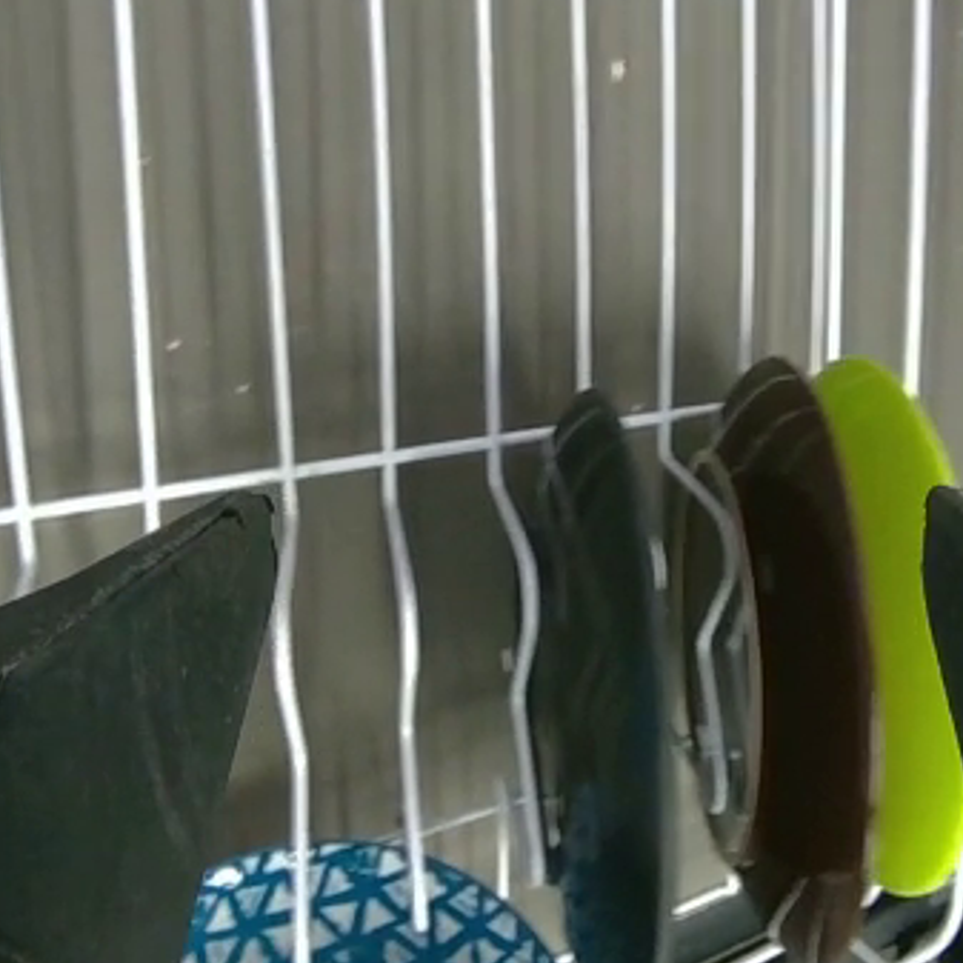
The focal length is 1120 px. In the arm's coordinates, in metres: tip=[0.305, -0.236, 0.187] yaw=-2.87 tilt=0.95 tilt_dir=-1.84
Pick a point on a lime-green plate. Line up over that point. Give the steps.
Lime-green plate: pixel (892, 455)
Spot straight below the gripper: (216, 396)
Offset right in the picture ≈ 0.139 m
Offset up in the picture ≈ -0.015 m
Picture right, in the arm's axes = (cos(yaw), sin(yaw)) = (cos(-2.87), sin(-2.87)) = (-0.963, -0.268)
Picture up, in the arm's axes = (-sin(yaw), cos(yaw)) = (0.268, -0.963)
Move = offset right × picture right + offset up × picture up = 0.139 × (-0.963, -0.268) + (-0.015) × (0.268, -0.963) = (-0.138, -0.023) m
Goal = tip + move = (0.305, -0.236) + (-0.138, -0.023) = (0.167, -0.259) m
Distance to move = √((-0.138)² + (-0.023)²) = 0.140 m
Lined up before the move (within 0.02 m)? 0.140 ≥ 0.02, so no
